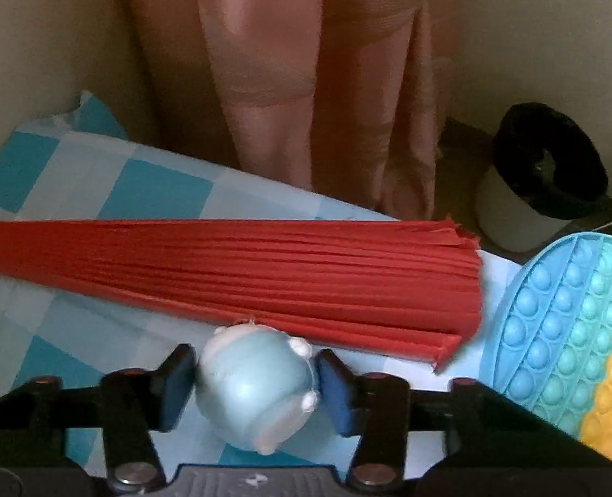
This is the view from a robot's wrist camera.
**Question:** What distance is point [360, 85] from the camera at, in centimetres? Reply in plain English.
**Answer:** The camera is separated from point [360, 85] by 33.2 centimetres.

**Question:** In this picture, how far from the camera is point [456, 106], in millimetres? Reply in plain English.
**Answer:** Looking through the camera, point [456, 106] is about 843 millimetres away.

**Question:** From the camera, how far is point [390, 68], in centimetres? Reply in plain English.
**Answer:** The estimated depth of point [390, 68] from the camera is 32.9 centimetres.

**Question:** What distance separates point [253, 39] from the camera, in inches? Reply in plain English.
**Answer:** Point [253, 39] appears at a camera distance of 7.9 inches.

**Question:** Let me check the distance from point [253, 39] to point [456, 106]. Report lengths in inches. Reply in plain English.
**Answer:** A straight line from point [253, 39] to point [456, 106] would be 30.5 inches long.

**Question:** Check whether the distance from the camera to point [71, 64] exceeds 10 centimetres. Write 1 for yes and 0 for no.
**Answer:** 1

